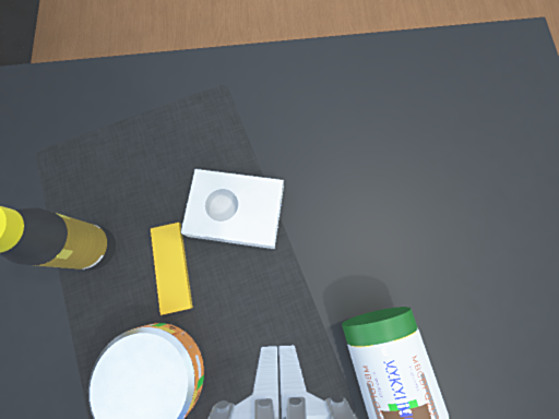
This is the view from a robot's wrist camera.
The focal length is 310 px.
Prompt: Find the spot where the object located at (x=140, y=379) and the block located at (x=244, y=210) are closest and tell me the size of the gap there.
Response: 8.1cm

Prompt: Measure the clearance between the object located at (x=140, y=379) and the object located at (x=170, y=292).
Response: 0.7cm

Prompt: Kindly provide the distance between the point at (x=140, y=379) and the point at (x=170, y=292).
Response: 7.1cm

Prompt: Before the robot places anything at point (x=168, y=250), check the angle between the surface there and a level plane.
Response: 0°

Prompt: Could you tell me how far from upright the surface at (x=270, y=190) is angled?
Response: 90°

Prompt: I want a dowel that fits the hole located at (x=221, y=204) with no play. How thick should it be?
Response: 3.1cm

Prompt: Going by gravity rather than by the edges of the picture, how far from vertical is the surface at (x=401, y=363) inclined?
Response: 88°

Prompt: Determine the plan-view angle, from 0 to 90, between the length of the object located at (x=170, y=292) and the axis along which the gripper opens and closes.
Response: 80°

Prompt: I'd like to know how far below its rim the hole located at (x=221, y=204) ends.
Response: 1.6cm

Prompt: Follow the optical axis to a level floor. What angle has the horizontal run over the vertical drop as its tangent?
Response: 14°

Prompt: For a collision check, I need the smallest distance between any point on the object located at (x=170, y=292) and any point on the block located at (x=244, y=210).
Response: 0.6cm

